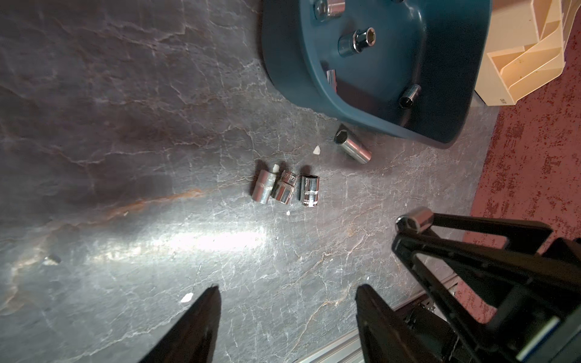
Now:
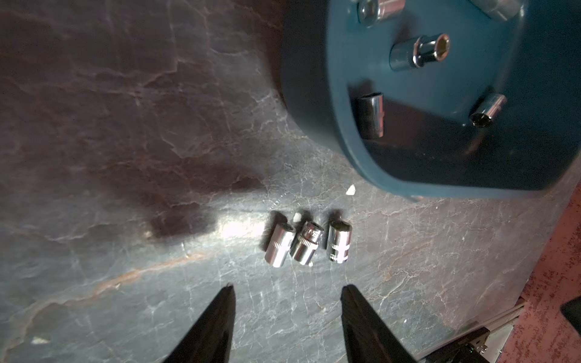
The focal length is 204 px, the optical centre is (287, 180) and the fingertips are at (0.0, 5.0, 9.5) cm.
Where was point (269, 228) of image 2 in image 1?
[254, 175]
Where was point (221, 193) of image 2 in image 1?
[216, 139]
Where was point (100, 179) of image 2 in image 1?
[119, 112]
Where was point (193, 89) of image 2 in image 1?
[196, 49]
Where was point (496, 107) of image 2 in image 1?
[415, 93]
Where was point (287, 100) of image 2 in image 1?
[268, 67]
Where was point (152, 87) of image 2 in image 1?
[165, 43]
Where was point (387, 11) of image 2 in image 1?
[334, 10]
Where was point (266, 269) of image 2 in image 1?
[252, 213]
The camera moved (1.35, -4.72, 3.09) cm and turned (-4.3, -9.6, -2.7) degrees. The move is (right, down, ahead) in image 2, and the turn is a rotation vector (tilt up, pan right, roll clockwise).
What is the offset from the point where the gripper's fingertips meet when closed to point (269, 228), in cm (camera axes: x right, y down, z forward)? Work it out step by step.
In image 1: (254, 175)
Lens distortion: small
Without the rotation = (254, 175) rotated by (4.3, 9.6, 2.7) degrees = (289, 159)
Shift in y = 159 - 228 = -69 px
Pixels from centre = 159 - 180 = -21 px
Depth = (focal length * move down - pixels from centre * move ahead) / shift = (204 * (-4.72) - (-21) * 3.09) / (-69) = (-962.88 - (-64.89)) / (-69) = -897.99 / (-69) = 13.0 cm
Right of the camera: about -1.2 cm
Down from the camera: about 2.9 cm
Offset = (right, down, depth) - fingertips = (-1.2, 2.9, 13.0) - (0.0, 5.0, 9.5) = (-1.2, -2.1, 3.5) cm
Between the fingers? no
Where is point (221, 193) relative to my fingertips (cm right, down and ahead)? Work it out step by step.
In image 1: (216, 139)
Lens distortion: small
Without the rotation = (216, 139) rotated by (4.3, 9.6, 2.7) degrees = (254, 122)
Shift in y = 122 - 193 = -71 px
Pixels from centre = 122 - 180 = -58 px
Depth = (focal length * move down - pixels from centre * move ahead) / shift = (204 * (-4.72) - (-58) * 3.09) / (-71) = (-962.88 - (-179.22)) / (-71) = -783.66 / (-71) = 11.0 cm
Right of the camera = (x - centre x) * depth / focal length = (221 - 287) * 11.0 / 204 = -3.6 cm
Down from the camera = (y - centre y) * depth / focal length = (193 - 180) * 11.0 / 204 = 0.7 cm
Offset = (right, down, depth) - fingertips = (-3.6, 0.7, 11.0) - (0.0, 5.0, 9.5) = (-3.6, -4.3, 1.5) cm
Between the fingers? no
